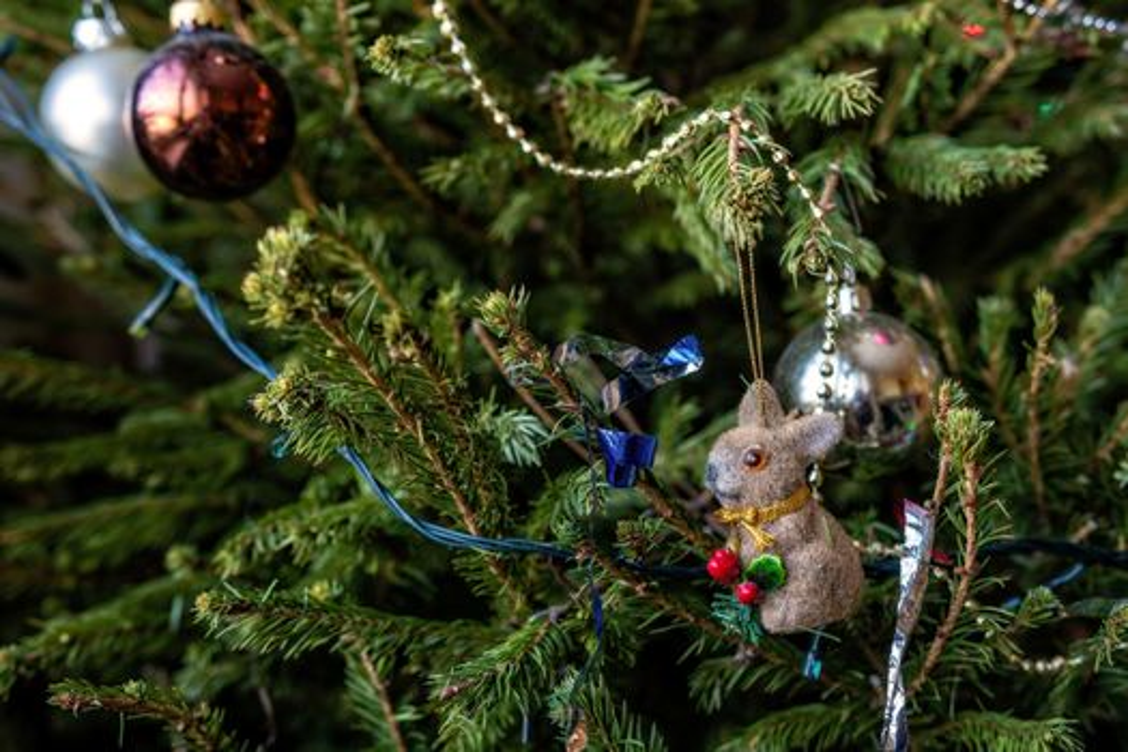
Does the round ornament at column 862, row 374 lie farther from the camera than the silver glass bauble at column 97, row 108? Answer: No.
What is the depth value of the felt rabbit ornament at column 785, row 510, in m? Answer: 0.491 metres.
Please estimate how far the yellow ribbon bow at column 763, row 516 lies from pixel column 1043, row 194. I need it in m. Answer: 0.329 metres.
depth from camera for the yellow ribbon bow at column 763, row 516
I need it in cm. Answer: 49.1 centimetres.
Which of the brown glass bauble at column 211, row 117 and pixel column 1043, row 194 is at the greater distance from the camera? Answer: Pixel column 1043, row 194.
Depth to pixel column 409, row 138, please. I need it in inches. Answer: 27.2 inches.
